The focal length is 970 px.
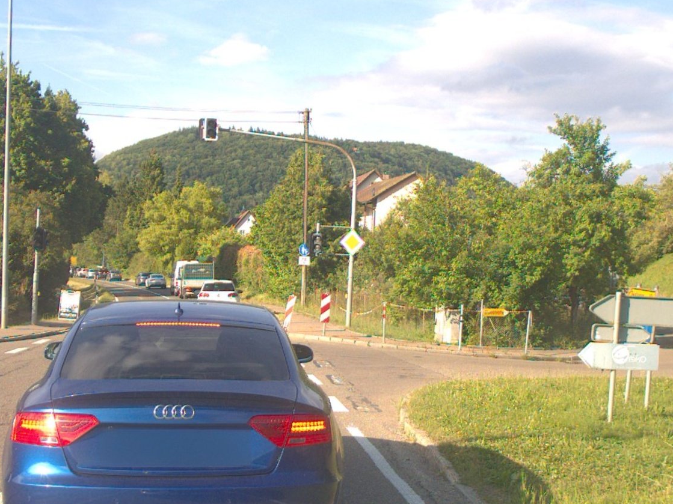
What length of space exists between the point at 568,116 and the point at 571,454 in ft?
71.7

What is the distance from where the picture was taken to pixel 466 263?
2757 centimetres

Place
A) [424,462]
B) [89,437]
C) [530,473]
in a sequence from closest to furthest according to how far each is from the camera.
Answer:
[89,437], [530,473], [424,462]

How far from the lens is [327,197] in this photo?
176ft

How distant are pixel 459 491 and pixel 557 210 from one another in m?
21.5

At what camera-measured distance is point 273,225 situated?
55311 millimetres

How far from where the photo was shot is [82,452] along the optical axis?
174 inches

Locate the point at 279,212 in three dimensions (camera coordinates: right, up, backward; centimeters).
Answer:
(-320, 209, -5429)

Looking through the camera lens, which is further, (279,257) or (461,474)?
(279,257)

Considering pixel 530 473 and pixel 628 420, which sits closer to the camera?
pixel 530 473

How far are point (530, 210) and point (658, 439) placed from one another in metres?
18.0

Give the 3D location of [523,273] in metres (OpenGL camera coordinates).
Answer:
(5.22, -0.59, -27.69)

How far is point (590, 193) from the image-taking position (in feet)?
94.4

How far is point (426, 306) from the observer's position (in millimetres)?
29794

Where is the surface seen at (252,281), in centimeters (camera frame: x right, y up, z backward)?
(-620, -207, -7193)

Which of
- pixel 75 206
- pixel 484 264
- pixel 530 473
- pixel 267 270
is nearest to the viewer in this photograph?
pixel 530 473

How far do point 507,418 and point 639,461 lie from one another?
2.10 meters

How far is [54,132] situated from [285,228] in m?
24.7

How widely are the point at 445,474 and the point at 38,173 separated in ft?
209

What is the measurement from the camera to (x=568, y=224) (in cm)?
3001

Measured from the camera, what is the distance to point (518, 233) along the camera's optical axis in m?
27.5

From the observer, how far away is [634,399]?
48.2 feet

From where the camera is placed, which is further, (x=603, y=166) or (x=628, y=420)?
(x=603, y=166)
